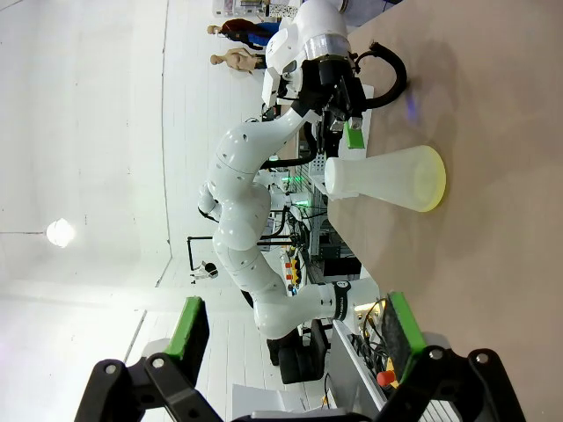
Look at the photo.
Relative to the camera, the surface at 108,319 sits at a depth of 3.28 m.
The camera's distance to the surface at 11,167 comes out to 3.39 m.
In this photo, of the surface at 518,35 and the surface at 436,160, the more distant one is the surface at 436,160.
Seen from the camera, the surface at 415,345 lies at a depth of 0.09 m.
The camera depth at the surface at 246,88 is 4.18 m.
The distance from the camera to the surface at 108,162 is 4.04 m.
